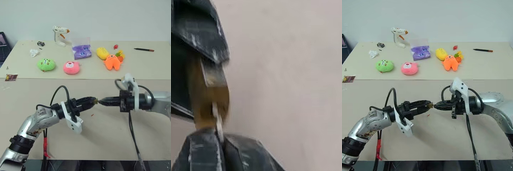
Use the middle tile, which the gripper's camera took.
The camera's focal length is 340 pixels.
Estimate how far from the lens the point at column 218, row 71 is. 11.5 centimeters, roughly.
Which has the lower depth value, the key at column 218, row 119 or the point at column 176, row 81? Going with the key at column 218, row 119.
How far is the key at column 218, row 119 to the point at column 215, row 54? About 2.2 centimeters, straight-line.
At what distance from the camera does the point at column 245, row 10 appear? 31.8 centimeters, roughly.
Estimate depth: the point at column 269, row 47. About 28.9 centimeters.
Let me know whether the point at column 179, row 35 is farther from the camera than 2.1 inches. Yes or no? Yes
